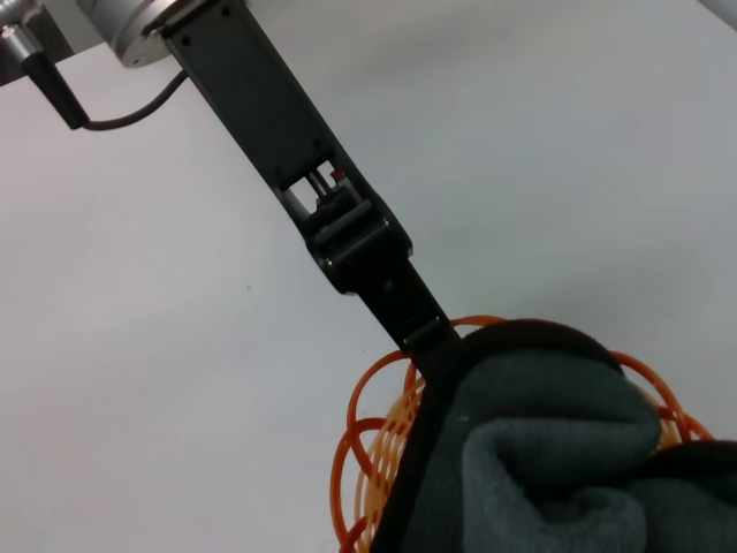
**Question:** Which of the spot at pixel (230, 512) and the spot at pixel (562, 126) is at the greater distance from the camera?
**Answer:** spot at pixel (562, 126)

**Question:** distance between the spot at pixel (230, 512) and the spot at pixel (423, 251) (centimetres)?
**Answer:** 19.4

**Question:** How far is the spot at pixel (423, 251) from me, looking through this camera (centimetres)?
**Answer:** 45.7

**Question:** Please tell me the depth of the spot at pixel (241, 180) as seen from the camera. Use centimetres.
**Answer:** 50.5

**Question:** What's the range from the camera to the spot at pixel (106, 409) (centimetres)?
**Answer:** 42.9

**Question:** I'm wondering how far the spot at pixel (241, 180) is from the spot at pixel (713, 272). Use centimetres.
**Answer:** 30.5

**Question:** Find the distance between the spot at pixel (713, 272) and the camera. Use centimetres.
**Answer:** 40.6

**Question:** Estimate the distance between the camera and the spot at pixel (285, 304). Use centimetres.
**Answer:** 44.8

